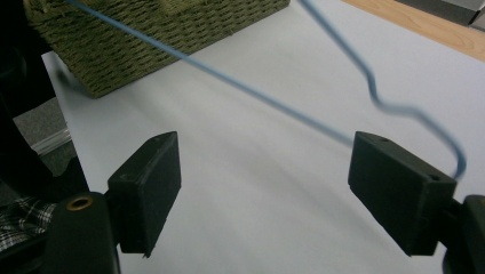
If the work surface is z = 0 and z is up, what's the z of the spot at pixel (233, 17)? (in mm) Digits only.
25
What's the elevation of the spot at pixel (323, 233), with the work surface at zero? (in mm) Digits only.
0
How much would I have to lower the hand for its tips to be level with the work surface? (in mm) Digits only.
153
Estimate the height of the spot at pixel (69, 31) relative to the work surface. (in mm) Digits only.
97
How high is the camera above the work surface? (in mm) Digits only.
250
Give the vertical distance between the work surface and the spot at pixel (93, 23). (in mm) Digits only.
95
